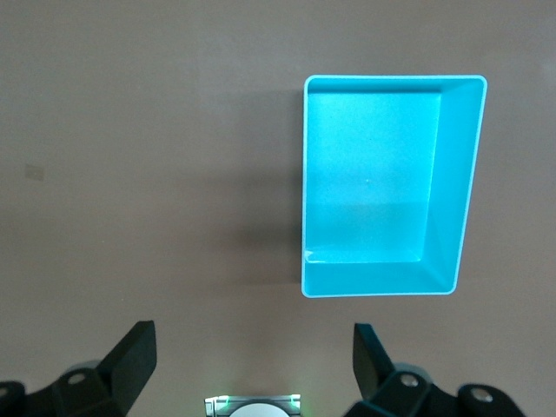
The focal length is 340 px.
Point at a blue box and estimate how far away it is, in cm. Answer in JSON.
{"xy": [391, 141], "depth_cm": 55.3}
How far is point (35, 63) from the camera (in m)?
0.503
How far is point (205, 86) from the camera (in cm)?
52.0
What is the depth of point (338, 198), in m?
0.578
